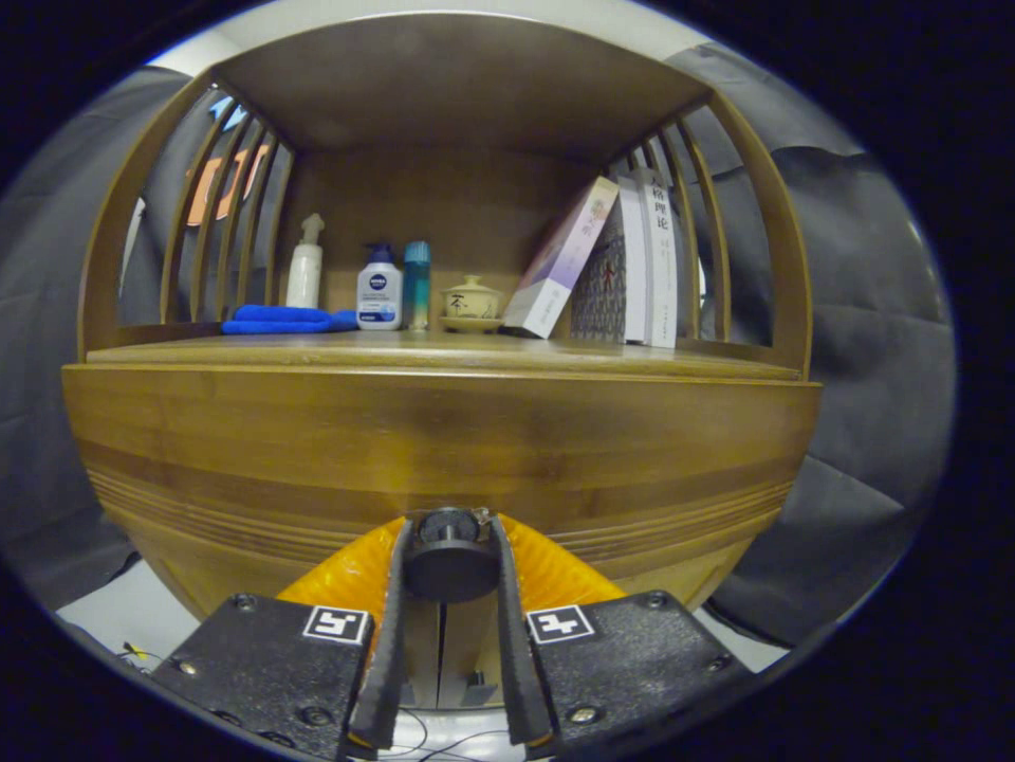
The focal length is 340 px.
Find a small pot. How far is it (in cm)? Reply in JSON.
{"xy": [468, 300], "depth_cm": 40.5}
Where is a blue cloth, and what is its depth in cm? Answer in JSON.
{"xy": [257, 319], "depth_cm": 32.8}
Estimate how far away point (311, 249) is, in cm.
41.0
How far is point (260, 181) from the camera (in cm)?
32.2
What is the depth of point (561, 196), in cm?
45.2
